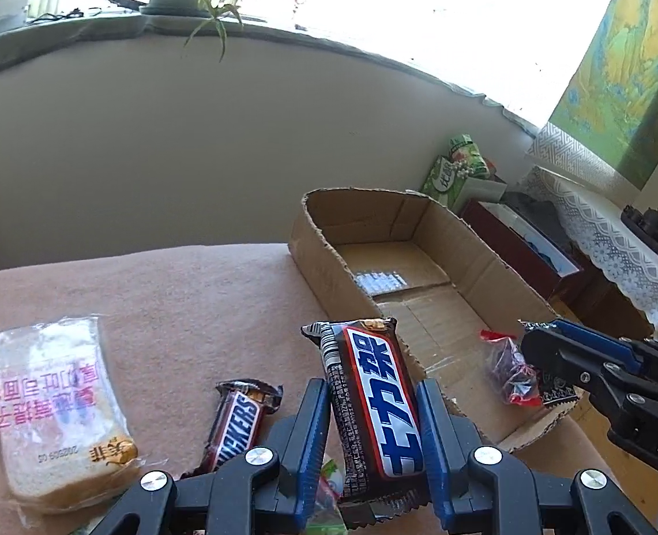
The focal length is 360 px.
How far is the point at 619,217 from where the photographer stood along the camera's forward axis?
101.3cm

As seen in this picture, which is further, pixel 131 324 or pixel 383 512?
pixel 131 324

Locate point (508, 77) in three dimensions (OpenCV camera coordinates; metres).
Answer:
(0.533, -0.611, 0.892)

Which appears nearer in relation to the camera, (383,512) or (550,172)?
(383,512)

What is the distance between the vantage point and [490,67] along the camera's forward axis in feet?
5.187

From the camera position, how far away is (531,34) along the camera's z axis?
1007 millimetres

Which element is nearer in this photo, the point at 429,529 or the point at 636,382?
the point at 636,382

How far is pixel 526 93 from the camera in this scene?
89.2 centimetres

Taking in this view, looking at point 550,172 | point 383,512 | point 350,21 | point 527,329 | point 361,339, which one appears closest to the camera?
point 383,512

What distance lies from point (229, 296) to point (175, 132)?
442 mm

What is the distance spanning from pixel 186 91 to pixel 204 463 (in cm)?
57.8

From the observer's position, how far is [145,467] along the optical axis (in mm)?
156

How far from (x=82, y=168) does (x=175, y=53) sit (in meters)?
0.254

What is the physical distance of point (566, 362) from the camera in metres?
0.127

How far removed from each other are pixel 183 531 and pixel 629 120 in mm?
1804

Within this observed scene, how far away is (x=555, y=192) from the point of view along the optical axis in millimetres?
1002

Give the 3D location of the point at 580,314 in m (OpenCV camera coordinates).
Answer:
(1.032, 0.176, 1.190)

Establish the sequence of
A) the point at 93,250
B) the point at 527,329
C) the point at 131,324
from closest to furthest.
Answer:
the point at 527,329, the point at 131,324, the point at 93,250

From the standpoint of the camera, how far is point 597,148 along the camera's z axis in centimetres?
108.4

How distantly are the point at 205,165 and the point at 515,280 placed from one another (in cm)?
56.9

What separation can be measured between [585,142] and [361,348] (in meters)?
1.396

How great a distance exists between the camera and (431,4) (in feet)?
4.082

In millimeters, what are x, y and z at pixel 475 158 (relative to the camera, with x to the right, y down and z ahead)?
(355, -277, 800)
